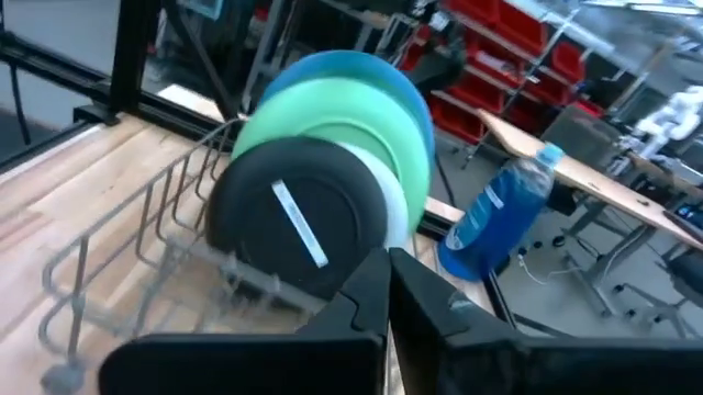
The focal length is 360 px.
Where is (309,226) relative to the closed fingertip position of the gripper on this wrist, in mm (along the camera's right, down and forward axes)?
(-52, 6, 224)

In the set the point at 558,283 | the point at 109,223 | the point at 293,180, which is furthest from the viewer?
the point at 558,283

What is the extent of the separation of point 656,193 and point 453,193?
1.733 m

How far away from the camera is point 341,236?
33.5 centimetres

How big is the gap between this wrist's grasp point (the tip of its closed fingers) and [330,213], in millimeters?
226

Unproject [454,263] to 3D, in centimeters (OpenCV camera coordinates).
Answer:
(18.7, 11.9, 65.9)

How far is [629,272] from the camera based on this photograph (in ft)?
10.143

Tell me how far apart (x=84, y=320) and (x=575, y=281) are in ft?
10.825

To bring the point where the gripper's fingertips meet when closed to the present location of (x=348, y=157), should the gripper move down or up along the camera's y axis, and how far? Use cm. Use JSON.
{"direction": "up", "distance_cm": 6.0}

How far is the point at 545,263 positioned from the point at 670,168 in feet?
4.110

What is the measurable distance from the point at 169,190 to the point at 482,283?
22.04 inches

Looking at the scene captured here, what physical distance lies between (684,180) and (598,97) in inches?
47.25

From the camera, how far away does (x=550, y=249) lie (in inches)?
124.15

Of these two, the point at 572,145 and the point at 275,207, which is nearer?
the point at 275,207

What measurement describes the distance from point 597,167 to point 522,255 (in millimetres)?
953

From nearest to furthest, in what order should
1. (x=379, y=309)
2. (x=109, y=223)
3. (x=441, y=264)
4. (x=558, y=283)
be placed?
(x=379, y=309) → (x=109, y=223) → (x=441, y=264) → (x=558, y=283)

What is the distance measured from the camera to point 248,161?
333mm

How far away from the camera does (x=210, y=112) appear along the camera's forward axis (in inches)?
28.11

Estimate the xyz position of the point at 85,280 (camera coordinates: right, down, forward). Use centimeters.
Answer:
(-26.4, 7.9, 34.5)

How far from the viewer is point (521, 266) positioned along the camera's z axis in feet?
8.764

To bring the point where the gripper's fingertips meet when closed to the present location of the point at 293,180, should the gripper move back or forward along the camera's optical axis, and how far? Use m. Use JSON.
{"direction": "forward", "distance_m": 0.220}

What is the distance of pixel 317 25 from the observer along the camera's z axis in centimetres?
264.3

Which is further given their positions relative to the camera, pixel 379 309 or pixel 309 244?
pixel 309 244

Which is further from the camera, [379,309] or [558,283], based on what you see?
[558,283]

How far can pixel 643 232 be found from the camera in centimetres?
272.6

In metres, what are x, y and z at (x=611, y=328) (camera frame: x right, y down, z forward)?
(1.825, 0.912, 2.481)

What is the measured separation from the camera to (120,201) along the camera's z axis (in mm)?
448
